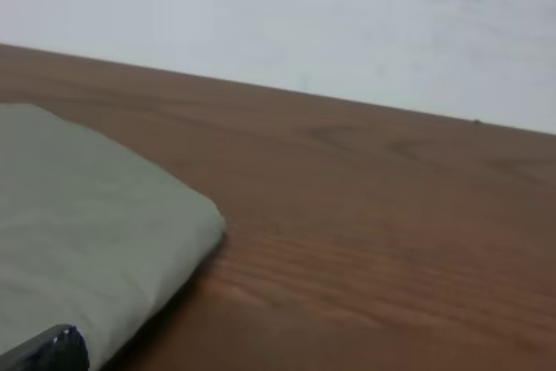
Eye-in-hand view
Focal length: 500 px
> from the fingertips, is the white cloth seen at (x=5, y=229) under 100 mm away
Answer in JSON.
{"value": false}
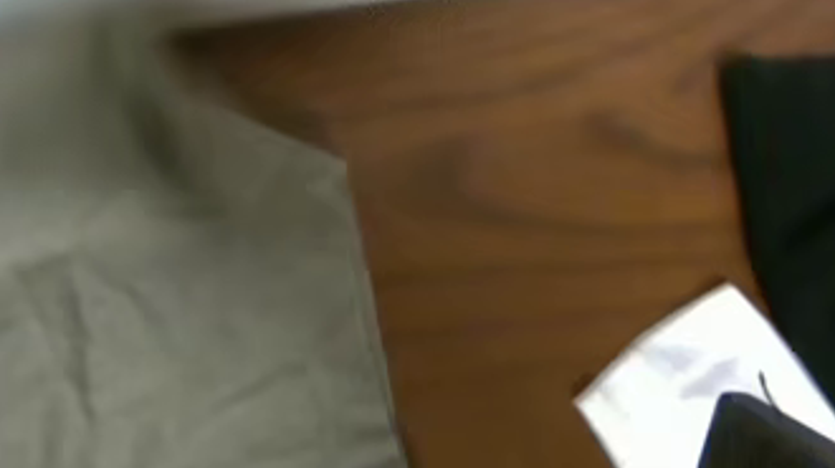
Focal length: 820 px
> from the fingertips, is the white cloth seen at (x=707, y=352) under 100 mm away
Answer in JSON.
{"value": false}
